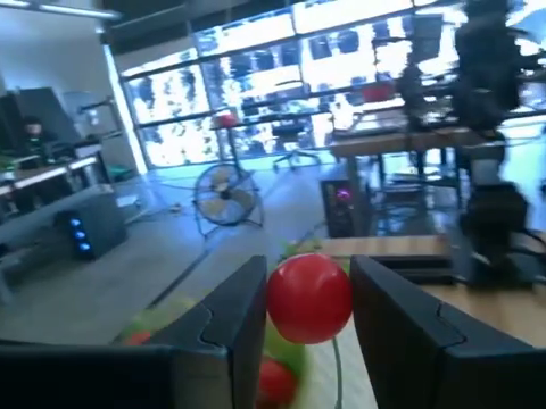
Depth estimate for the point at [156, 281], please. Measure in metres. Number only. 2.64
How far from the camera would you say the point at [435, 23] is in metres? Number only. 2.68
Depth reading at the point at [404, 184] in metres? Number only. 2.73
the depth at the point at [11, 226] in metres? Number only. 2.86
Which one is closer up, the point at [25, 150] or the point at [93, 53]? point at [25, 150]
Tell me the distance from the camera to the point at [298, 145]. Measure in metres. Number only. 4.56
